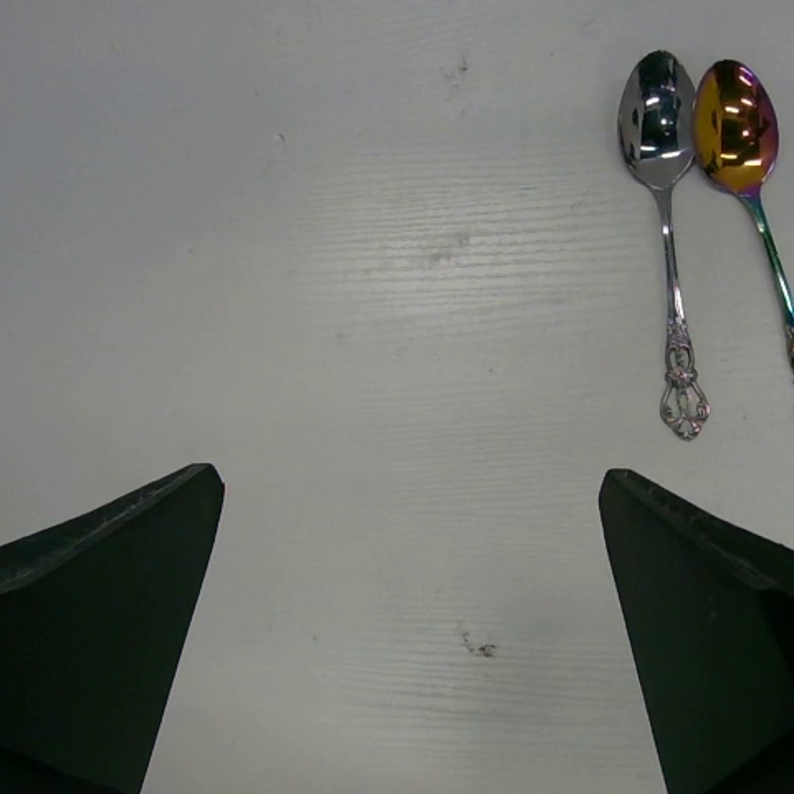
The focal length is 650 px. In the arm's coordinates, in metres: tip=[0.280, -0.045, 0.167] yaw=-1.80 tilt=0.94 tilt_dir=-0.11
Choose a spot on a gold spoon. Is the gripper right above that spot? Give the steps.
Gold spoon: pixel (735, 124)
Spot straight below the gripper: (478, 460)
Gap right in the picture ≈ 0.108 m
Gap up in the picture ≈ 0.138 m
Picture right, in the arm's axes = (cos(yaw), sin(yaw)) = (cos(-1.80), sin(-1.80)) = (-0.227, -0.974)
Picture up, in the arm's axes = (-sin(yaw), cos(yaw)) = (0.974, -0.227)
Move = gap right × picture right + gap up × picture up = 0.108 × (-0.227, -0.974) + 0.138 × (0.974, -0.227) = (0.110, -0.137) m
Goal = tip + move = (0.280, -0.045) + (0.110, -0.137) = (0.390, -0.182) m
Length of the move = √(0.110² + (-0.137)²) = 0.176 m
Lined up (within 0.02 m)? 0.176 ≥ 0.02, so no
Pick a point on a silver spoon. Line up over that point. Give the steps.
Silver spoon: pixel (655, 116)
Spot straight below the gripper: (478, 460)
Gap right in the picture ≈ 0.077 m
Gap up in the picture ≈ 0.143 m
Picture right, in the arm's axes = (cos(yaw), sin(yaw)) = (cos(-1.80), sin(-1.80)) = (-0.227, -0.974)
Picture up, in the arm's axes = (-sin(yaw), cos(yaw)) = (0.974, -0.227)
Move = gap right × picture right + gap up × picture up = 0.077 × (-0.227, -0.974) + 0.143 × (0.974, -0.227) = (0.122, -0.107) m
Goal = tip + move = (0.280, -0.045) + (0.122, -0.107) = (0.402, -0.152) m
Length of the move = √(0.122² + (-0.107)²) = 0.162 m
Already lined up (within 0.02 m)? 0.162 ≥ 0.02, so no
